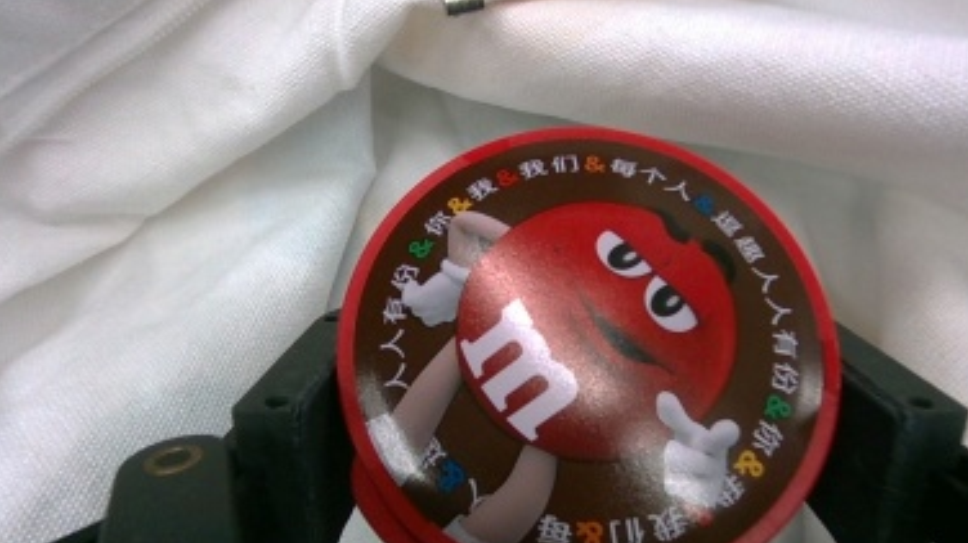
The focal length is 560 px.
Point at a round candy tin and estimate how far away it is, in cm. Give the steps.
Location: (588, 340)
Endpoints: (341, 366), (837, 366)
Span in pixels = 837 - 341 = 496 px
True span ≈ 5.5 cm
Distance = focal length · true span / span in pixels = 560 · 5.5 / 496 = 6.2 cm
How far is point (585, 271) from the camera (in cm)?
6.3
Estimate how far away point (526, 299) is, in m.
0.06
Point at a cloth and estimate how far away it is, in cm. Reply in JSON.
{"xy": [214, 127], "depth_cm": 12.4}
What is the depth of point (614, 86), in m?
0.11
